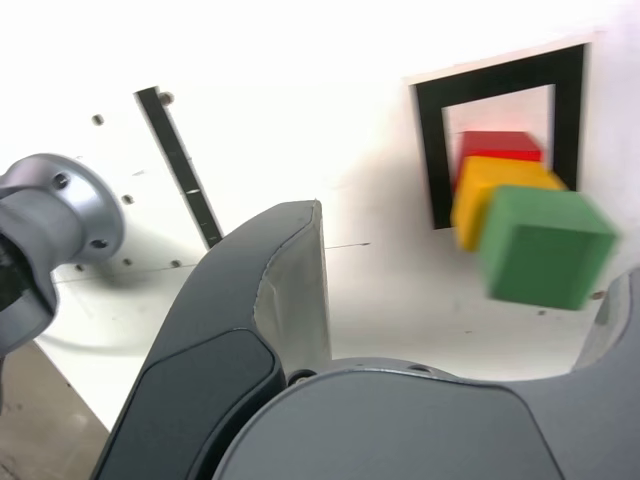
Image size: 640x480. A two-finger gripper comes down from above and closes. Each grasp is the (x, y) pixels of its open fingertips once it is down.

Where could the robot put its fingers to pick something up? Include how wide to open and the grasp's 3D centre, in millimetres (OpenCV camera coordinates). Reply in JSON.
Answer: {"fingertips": [[447, 209], [624, 227]], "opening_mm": 73, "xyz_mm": [94, -10, 169]}

